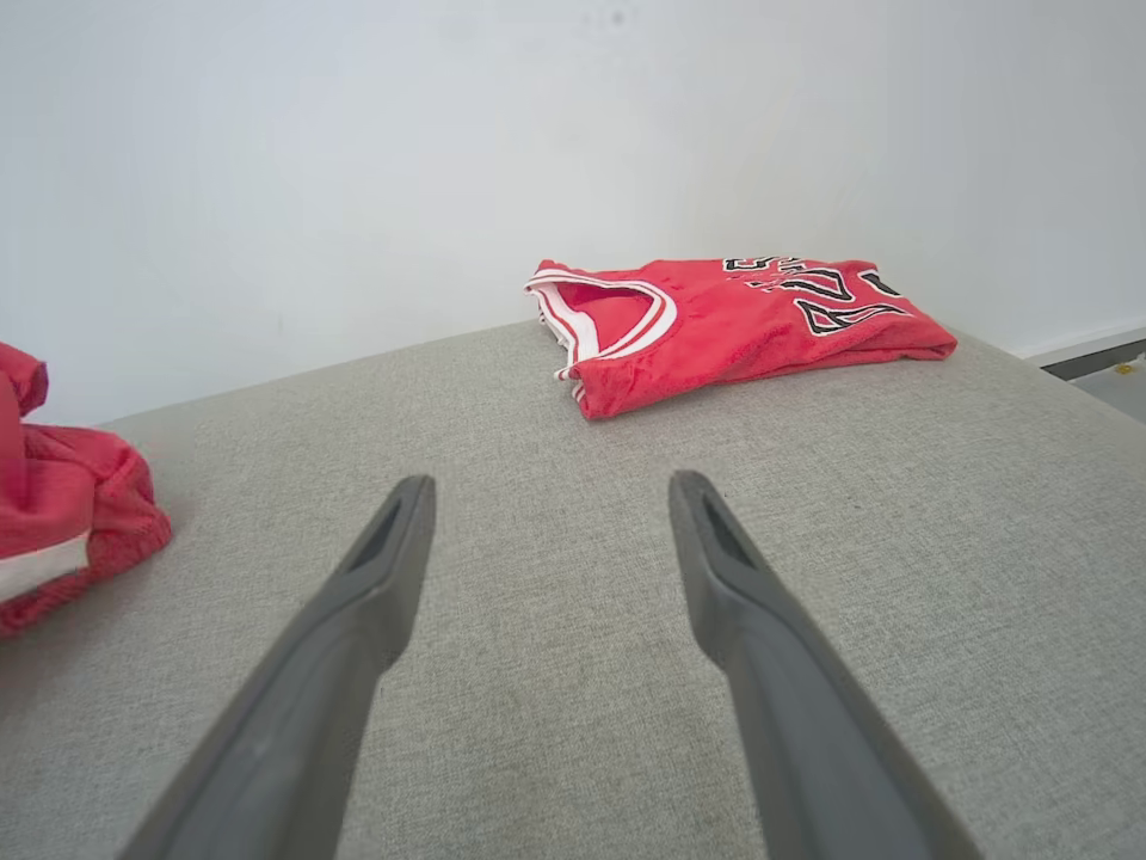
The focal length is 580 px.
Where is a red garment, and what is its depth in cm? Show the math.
Location: (670, 326)
Endpoints: (558, 340), (948, 333)
Size in pixels = √((948 - 558)² + (340 - 333)²) = 390 px
Real size ≈ 22.5 cm
Depth = focal length × real size / size in pixels = 580 × 22.5 / 390 = 33.5 cm
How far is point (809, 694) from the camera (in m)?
0.068
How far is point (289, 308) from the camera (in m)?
0.571
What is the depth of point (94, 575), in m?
0.249
